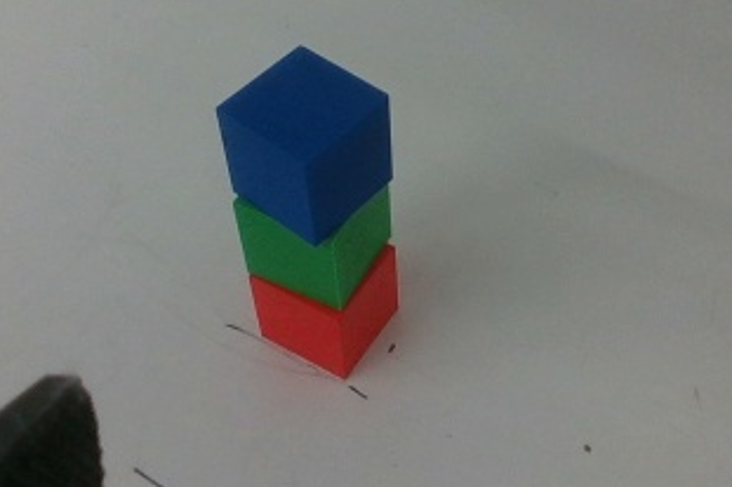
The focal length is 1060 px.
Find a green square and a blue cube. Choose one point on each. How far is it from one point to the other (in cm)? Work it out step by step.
Green square: at (323, 269), depth ≈ 45.9 cm
Blue cube: at (307, 142), depth ≈ 40.6 cm
Difference across the image ≈ 5.4 cm
Depth difference = 45.9 - 40.6 = 5.3 cm
Distance = √(difference across the image² + depth difference²) = √(5.4² + 5.3²) = 7.6 cm
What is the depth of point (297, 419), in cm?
49.8
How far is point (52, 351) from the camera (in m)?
0.527
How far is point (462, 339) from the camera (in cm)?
52.5
